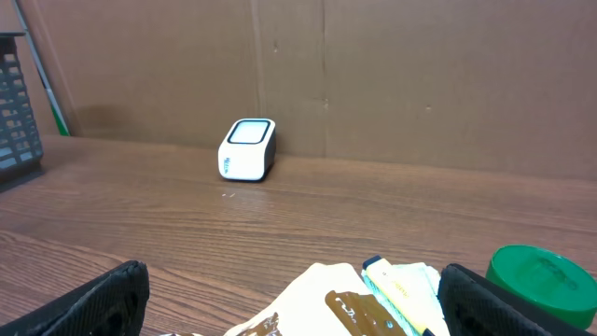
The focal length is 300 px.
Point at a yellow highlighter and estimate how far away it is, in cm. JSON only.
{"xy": [425, 321], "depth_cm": 25.1}
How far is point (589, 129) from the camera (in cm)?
47.7
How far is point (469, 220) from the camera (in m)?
0.428
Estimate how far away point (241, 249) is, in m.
0.396
